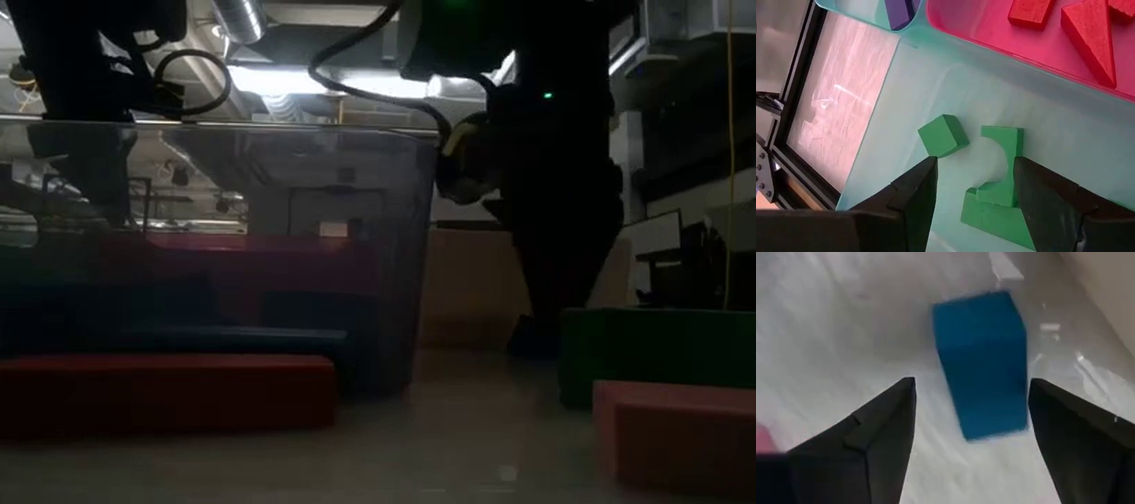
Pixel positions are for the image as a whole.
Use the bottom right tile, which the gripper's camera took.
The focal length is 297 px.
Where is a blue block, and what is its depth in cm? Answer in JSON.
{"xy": [982, 362], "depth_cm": 10.1}
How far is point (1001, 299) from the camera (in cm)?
11.3
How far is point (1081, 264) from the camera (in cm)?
11.3
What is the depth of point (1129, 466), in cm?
5.7
